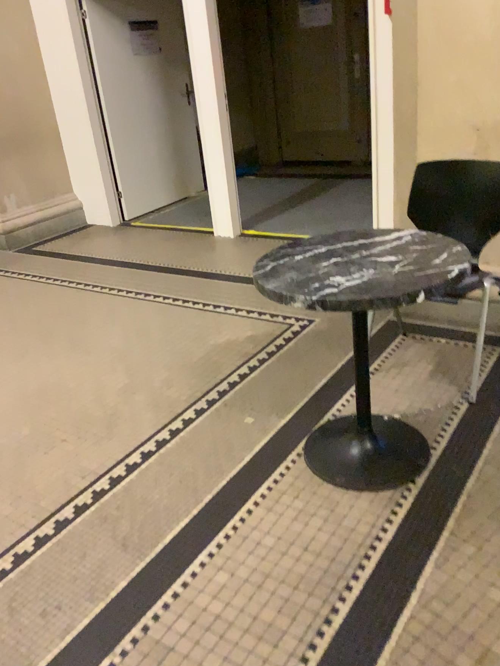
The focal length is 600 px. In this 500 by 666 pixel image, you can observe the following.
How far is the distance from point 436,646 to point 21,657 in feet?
3.30

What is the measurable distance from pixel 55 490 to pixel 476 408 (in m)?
1.56

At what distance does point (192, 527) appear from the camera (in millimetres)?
1864

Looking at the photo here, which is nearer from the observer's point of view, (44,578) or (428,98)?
(44,578)

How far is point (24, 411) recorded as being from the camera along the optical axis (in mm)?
2628

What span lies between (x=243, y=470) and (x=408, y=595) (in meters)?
0.72

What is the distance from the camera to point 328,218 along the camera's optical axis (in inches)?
190

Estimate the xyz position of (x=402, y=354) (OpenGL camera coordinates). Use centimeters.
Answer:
(69, -10, -271)

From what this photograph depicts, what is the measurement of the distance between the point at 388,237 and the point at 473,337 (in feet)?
3.75

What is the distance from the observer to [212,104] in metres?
4.49

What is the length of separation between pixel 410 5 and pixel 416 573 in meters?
2.31

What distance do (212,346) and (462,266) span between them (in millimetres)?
1567

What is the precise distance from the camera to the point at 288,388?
100 inches

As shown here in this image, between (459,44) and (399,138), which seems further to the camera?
(399,138)

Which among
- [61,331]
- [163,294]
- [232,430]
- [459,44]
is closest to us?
[232,430]

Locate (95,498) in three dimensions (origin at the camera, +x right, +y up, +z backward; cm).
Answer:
(-52, -56, -204)

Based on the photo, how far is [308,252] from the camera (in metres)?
1.88

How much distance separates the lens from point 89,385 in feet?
9.09

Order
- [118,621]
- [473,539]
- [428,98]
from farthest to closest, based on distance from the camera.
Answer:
[428,98], [473,539], [118,621]

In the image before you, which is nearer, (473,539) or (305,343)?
(473,539)

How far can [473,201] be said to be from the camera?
8.06 feet

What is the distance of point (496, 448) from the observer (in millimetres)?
2041

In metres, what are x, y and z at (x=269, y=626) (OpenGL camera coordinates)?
(0.05, -0.74, -1.52)
